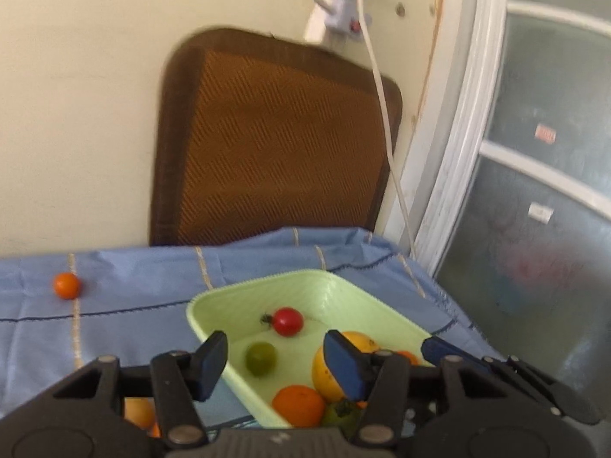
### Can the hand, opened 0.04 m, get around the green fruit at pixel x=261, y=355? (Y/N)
Y.

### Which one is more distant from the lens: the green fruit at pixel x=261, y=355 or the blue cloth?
blue cloth

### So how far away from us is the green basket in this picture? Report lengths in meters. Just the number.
0.341

